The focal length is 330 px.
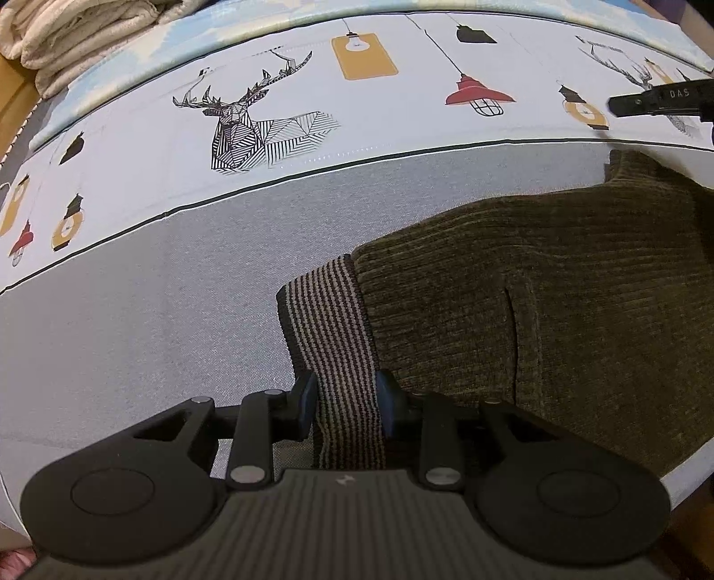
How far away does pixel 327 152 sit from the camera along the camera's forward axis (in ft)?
0.873

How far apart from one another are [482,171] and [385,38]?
26.3 cm

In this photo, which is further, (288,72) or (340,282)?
(288,72)

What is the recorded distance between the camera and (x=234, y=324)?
22.0cm

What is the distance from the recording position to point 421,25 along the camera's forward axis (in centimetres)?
34.7

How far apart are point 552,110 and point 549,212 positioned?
7.96 inches

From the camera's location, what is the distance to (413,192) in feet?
0.792

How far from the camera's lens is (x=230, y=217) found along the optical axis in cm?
25.3

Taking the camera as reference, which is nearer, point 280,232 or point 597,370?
point 597,370

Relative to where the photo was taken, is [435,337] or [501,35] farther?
[501,35]

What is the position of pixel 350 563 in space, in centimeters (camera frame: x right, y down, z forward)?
(0.0, 4.1, 3.9)

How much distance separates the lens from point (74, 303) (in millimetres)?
248

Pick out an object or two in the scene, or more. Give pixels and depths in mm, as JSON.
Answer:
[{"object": "bed sheet", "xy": [178, 290], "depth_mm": 235}]

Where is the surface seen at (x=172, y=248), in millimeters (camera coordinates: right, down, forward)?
(-149, -42, 250)

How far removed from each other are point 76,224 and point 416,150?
1.251 ft

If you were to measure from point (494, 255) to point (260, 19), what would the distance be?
21.48 inches

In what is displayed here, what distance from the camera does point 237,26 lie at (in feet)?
1.289

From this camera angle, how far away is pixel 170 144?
303mm
